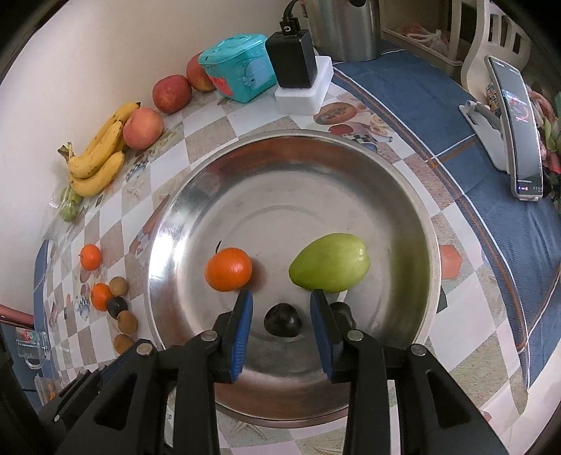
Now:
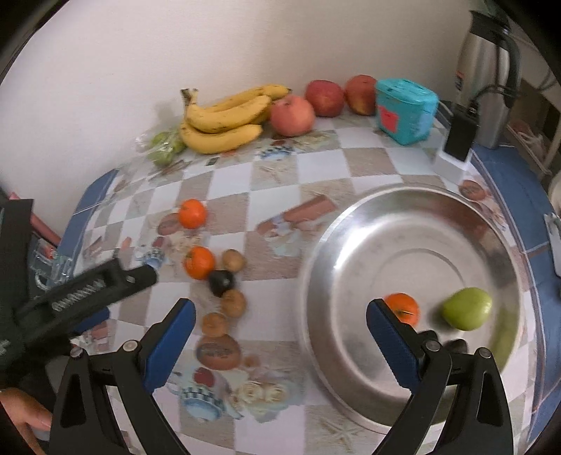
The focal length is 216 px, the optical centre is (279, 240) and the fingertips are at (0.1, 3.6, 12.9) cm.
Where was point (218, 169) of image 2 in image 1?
[102, 206]
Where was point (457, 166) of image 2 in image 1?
[301, 96]
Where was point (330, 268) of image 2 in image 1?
[170, 266]
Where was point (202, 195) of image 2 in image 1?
[96, 236]
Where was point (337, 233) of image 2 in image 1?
[167, 231]
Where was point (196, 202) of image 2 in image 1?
[89, 246]
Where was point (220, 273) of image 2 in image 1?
[113, 301]
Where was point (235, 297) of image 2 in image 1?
[122, 318]
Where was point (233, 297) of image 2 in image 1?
[121, 317]
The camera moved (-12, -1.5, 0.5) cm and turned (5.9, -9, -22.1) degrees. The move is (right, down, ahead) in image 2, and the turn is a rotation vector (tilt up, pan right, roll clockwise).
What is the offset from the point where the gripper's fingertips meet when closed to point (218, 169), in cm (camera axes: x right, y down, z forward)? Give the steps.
Match in image 1: (102, 206)
Lens distortion: too large to triangulate
Depth ≈ 31.7 cm
Right of the camera ≈ -9.6 cm
Down from the camera ≈ -11.3 cm
Offset = (right, down, depth) − fingertips = (-9.6, -11.3, 31.7) − (0.1, 3.6, 12.9) = (-9.7, -14.9, 18.8) cm
Between the fingers? no
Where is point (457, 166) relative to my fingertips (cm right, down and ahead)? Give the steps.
Match in image 1: (301, 96)
Lens distortion: too large to triangulate
Depth ≈ 19.0 cm
Right of the camera ≈ 22.5 cm
Down from the camera ≈ -9.4 cm
Offset = (right, down, depth) − fingertips = (22.5, -9.4, 19.0) − (0.1, 3.6, 12.9) = (22.4, -13.0, 6.1) cm
Between the fingers? no
